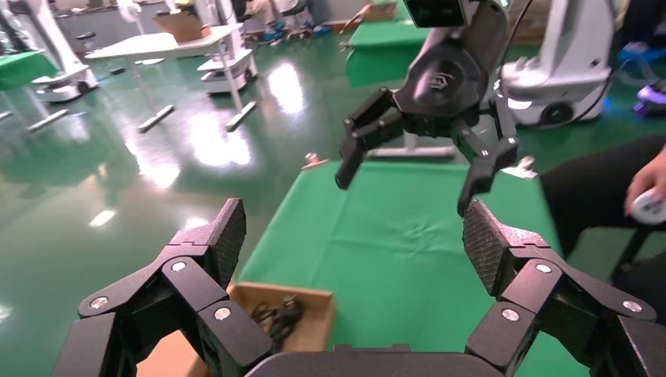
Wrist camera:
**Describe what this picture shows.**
A robot's wrist camera looks past its own black gripper at another black gripper above a table covered in green cloth, with a cardboard box of dark items beside it and white machines and tables in the background.

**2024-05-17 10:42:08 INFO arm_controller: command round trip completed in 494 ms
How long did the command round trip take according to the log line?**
The command round trip took 494 ms.

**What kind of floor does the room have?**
The room has a shiny green floor that reflects the lights.

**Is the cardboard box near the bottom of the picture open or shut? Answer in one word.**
Open

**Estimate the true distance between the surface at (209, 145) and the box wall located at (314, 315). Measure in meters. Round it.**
approximately 2.3 metres

